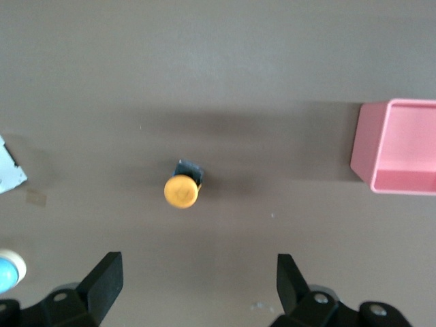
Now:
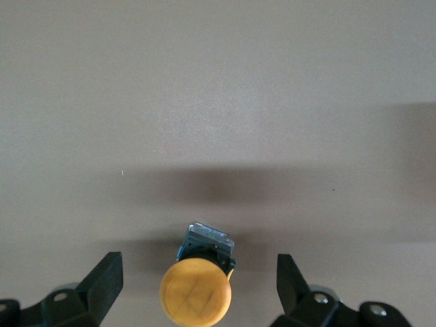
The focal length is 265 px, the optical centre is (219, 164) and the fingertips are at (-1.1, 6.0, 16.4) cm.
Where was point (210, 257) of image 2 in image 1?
[189, 176]
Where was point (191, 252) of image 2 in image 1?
[179, 173]
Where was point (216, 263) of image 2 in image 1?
[192, 179]
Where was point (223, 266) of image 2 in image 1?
[196, 181]
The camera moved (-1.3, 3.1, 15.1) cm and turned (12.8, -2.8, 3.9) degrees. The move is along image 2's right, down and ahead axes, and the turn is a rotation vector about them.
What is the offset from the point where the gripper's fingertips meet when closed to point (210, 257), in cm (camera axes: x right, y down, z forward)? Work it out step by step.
Match in image 1: (189, 176)
Lens distortion: small
With the camera's turn undone = (189, 176) rotated by (-12.8, 2.8, -3.9) degrees = (204, 238)
Disparity in y = 238 - 257 = -19 px
Pixels from centre = 238 - 164 = 74 px
Depth = (focal length × move down - pixels from centre × move ahead) / disparity = (265 × 3.1 - 74 × 15.1) / (-19) = (821.5 - 1117.4) / (-19) = -295.9 / (-19) = 15.6 cm
Right of the camera = (x - centre x) × depth / focal length = (210 - 219) × 15.6 / 265 = -0.5 cm
Down from the camera = (y - centre y) × depth / focal length = (257 - 164) × 15.6 / 265 = 5.5 cm
From the fingertips = (right, down, depth) - fingertips = (-0.5, 5.5, 15.6) - (-1.1, 6.0, 16.4) = (0.6, -0.5, -0.8) cm
Would the fingertips close on that exact spot? yes
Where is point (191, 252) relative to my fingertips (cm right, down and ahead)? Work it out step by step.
Match in image 1: (179, 173)
Lens distortion: small, but there's too little parallax to triangulate reliably
Depth ≈ 16.8 cm
Right of the camera = (x - centre x) × depth / focal length = (191 - 219) × 16.8 / 265 = -1.8 cm
Down from the camera = (y - centre y) × depth / focal length = (252 - 164) × 16.8 / 265 = 5.6 cm
From the fingertips = (right, down, depth) - fingertips = (-1.8, 5.6, 16.8) - (-1.1, 6.0, 16.4) = (-0.7, -0.4, 0.4) cm
Would the fingertips close on that exact spot? yes
